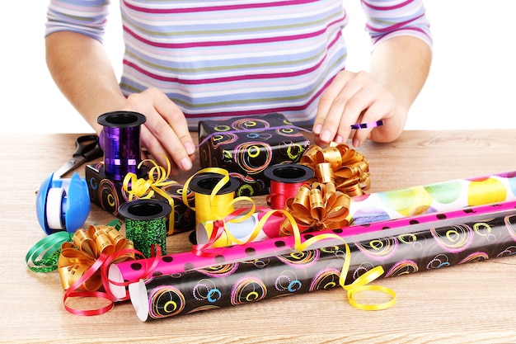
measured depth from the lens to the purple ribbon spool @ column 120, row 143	143cm
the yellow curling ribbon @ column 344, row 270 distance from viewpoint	128cm
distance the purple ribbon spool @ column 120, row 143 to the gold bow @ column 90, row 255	19cm
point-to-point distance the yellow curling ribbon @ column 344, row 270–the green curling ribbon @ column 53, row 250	35cm
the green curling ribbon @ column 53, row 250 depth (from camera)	133cm
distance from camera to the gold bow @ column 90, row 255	130cm
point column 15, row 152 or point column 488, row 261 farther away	point column 15, row 152
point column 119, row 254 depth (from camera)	127cm
